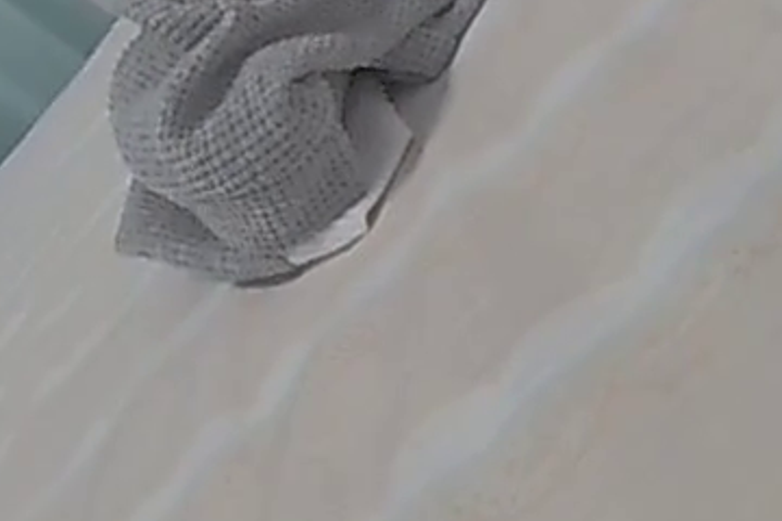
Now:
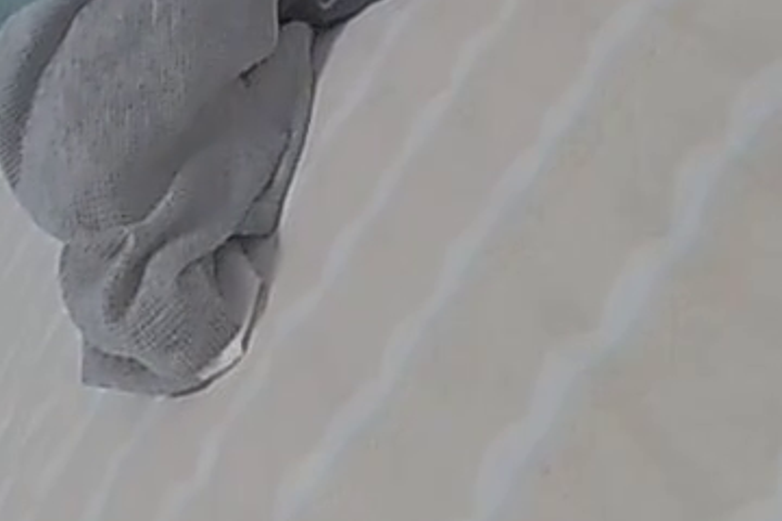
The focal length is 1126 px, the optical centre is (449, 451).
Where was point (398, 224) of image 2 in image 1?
[689, 37]
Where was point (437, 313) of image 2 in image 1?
out of view
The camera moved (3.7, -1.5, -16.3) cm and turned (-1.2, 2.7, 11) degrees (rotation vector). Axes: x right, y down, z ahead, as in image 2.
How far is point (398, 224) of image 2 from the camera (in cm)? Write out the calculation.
Match in image 1: (689, 37)
Lens distortion: too large to triangulate
Estimated depth: about 37.0 cm
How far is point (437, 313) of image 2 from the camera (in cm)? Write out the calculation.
Match in image 1: out of view, so can't triangulate
Estimated depth: about 32.8 cm
